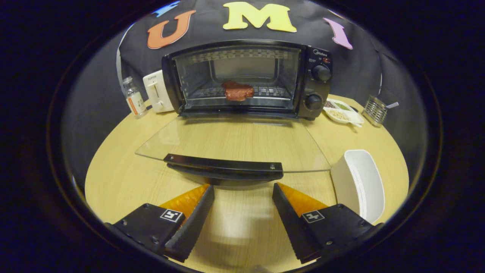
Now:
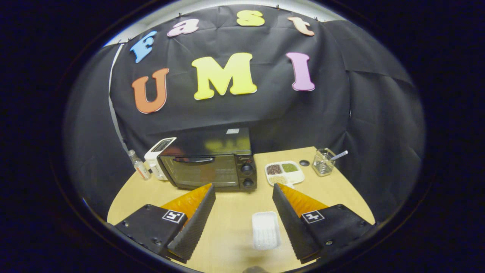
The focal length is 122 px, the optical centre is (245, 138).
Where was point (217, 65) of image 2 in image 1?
[253, 7]
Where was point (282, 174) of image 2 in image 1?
[338, 109]
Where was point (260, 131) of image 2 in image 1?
hidden
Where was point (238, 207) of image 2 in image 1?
[298, 143]
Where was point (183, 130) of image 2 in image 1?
hidden
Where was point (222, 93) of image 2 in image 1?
[257, 26]
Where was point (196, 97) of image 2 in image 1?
[225, 27]
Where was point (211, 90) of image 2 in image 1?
[245, 22]
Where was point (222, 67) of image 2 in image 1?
[259, 9]
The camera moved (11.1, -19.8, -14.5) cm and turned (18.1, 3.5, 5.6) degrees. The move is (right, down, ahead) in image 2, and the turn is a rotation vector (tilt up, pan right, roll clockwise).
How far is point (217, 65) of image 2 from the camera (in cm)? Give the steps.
In image 1: (253, 7)
Lens distortion: too large to triangulate
Depth by eye ≈ 56.8 cm
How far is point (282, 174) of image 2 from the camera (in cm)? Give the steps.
In image 1: (338, 109)
Lens distortion: too large to triangulate
Depth by eye ≈ 47.5 cm
